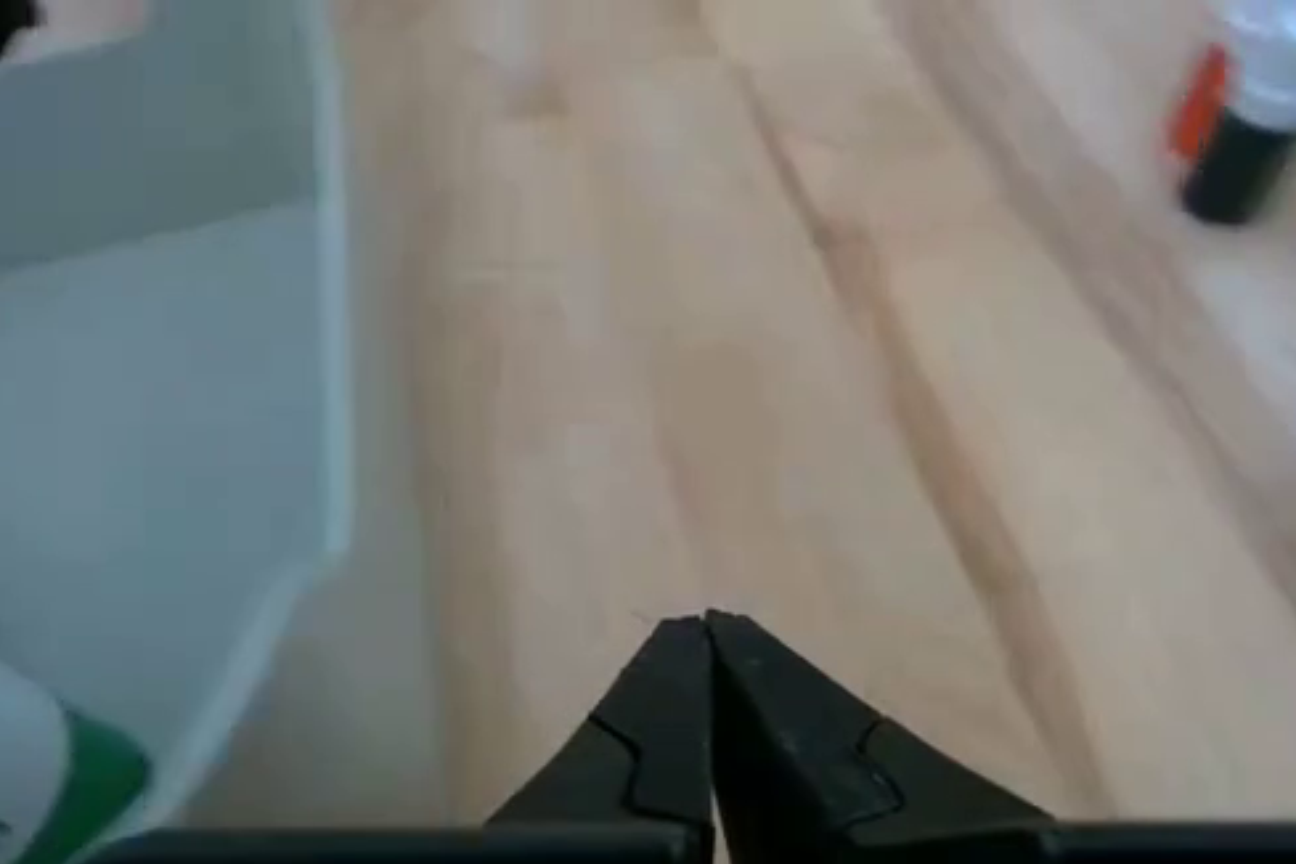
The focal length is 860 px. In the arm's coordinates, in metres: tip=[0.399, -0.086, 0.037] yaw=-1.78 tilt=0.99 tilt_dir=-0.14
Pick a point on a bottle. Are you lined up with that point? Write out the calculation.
Bottle: at (1273, 78)
Spot straight below the gripper: (701, 740)
Offset right in the image: about 0.117 m
Offset up in the image: about 0.111 m
Image right, in the arm's axes = (cos(yaw), sin(yaw)) = (cos(-1.78), sin(-1.78)) = (-0.208, -0.978)
Image up, in the arm's axes = (-sin(yaw), cos(yaw)) = (0.978, -0.208)
Move = offset right * image right + offset up * image up = 0.117 * (-0.208, -0.978) + 0.111 * (0.978, -0.208) = (0.084, -0.138) m
New position = tip + move = (0.399, -0.086) + (0.084, -0.138) = (0.483, -0.224) m
Length of the move = sqrt(0.084^2 + (-0.138)^2) = 0.162 m
Lined up (within 0.02 m)? 0.162 >= 0.02, so no
